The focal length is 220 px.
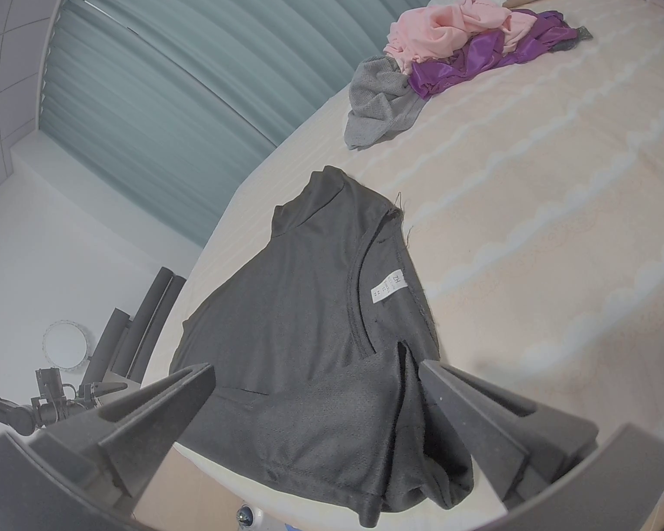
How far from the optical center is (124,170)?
1.607m

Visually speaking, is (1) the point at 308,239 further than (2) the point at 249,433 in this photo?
Yes

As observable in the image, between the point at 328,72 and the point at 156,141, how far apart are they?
62.35 inches

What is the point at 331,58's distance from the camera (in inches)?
42.57

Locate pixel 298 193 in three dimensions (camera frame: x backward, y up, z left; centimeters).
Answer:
(-46.9, 15.7, 7.1)

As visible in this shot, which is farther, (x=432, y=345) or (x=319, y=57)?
(x=319, y=57)

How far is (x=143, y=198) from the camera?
1.910m

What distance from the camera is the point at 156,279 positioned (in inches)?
76.87

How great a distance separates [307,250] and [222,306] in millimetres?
244

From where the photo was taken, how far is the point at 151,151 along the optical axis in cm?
152.4

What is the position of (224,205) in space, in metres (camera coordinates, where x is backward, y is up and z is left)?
(-2.008, 0.591, 1.054)

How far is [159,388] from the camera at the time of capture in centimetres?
5.9

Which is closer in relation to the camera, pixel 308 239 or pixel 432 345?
pixel 432 345

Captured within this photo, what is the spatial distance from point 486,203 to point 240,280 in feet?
1.353

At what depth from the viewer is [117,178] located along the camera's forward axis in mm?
1650

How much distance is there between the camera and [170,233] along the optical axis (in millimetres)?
2277

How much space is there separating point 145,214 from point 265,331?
9.292 ft

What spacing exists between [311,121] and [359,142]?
0.812 m

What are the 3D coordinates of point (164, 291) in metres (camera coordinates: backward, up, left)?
(-1.962, -0.289, 1.744)

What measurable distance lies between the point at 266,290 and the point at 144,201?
2678mm

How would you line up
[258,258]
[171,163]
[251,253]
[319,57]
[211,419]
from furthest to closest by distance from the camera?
[171,163]
[319,57]
[251,253]
[258,258]
[211,419]

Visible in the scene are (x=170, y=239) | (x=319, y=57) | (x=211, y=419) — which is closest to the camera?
(x=211, y=419)

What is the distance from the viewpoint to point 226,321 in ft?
1.214
